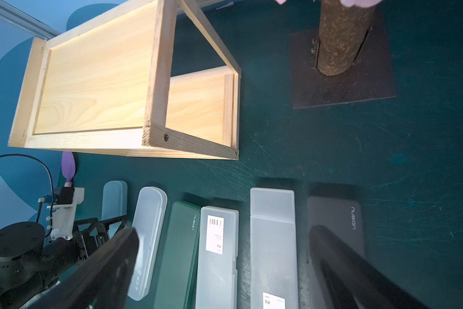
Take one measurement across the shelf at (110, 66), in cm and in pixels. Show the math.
True span ≈ 37.8 cm
Edges: (27, 64), (241, 70)
Apparent span = √((241 - 27)² + (70 - 64)²) = 214 px
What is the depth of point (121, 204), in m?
0.47
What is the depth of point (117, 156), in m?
0.52
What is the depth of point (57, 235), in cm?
33.4
